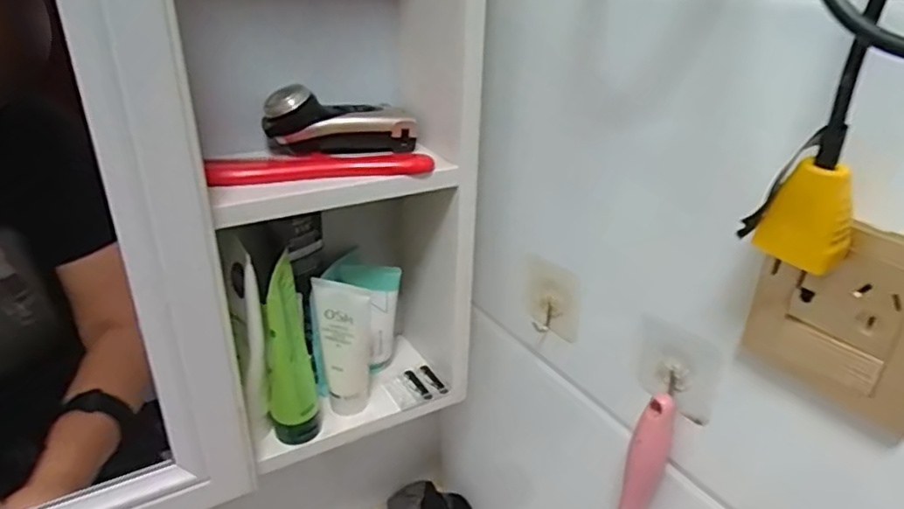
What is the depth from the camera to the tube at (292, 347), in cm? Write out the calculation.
Opposite edges: (284, 250), (293, 445)
Actual span across the line of sight ≈ 15.1 cm
Apparent span = √((293 − 284)² + (445 − 250)²) = 195 px
Focal length ≈ 610 px
Distance from the camera = focal length × actual span / apparent span = 610 × 15.1 / 195 = 47.2 cm
